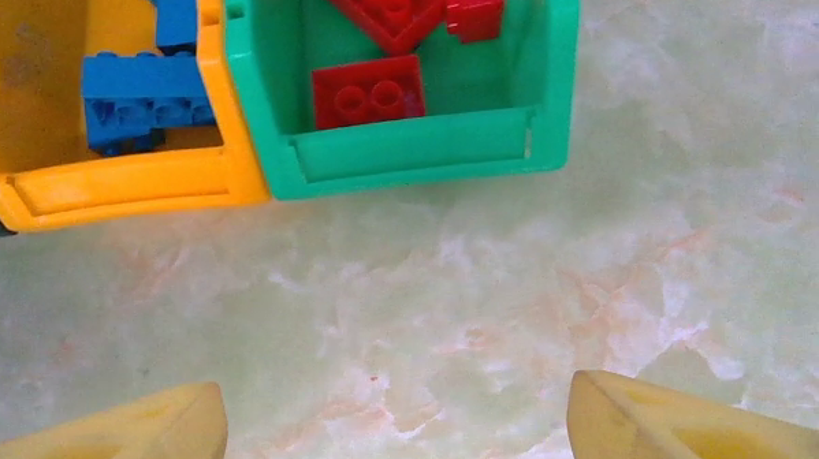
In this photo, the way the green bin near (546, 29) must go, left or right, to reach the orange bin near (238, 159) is left.
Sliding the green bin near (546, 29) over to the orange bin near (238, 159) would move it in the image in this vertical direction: down.
